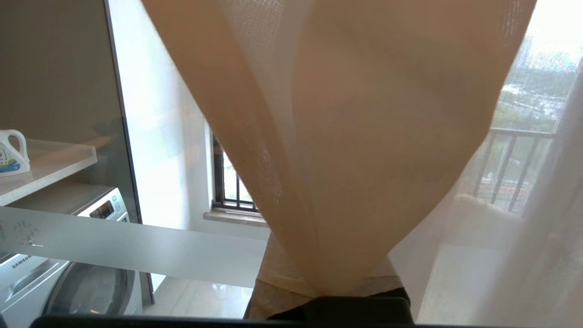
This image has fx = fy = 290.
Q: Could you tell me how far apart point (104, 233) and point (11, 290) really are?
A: About 88.7 centimetres.
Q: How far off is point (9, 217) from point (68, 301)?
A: About 94.9 centimetres.
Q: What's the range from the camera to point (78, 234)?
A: About 36.1 centimetres.
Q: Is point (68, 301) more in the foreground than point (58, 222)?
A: No.
